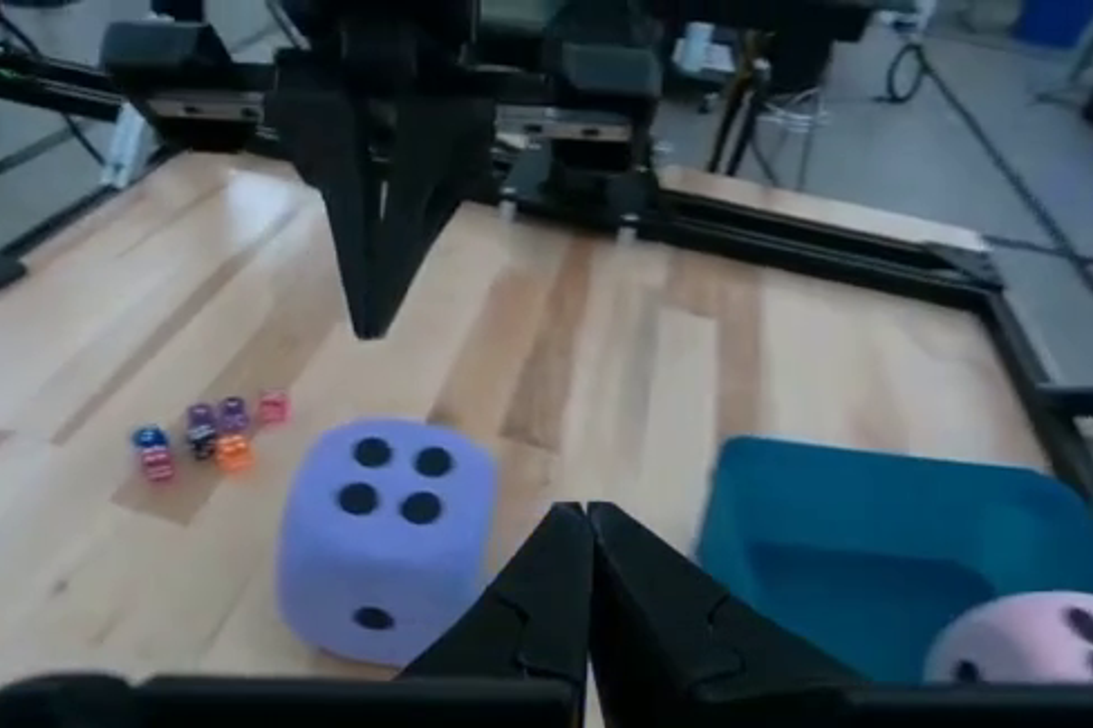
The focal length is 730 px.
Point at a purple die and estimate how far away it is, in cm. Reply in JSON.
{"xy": [388, 516], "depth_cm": 28.3}
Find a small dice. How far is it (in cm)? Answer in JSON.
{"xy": [274, 411], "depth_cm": 42.0}
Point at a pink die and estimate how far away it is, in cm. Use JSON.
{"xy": [1056, 637], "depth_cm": 27.6}
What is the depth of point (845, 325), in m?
0.580
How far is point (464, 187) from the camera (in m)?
0.259
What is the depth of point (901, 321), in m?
0.597
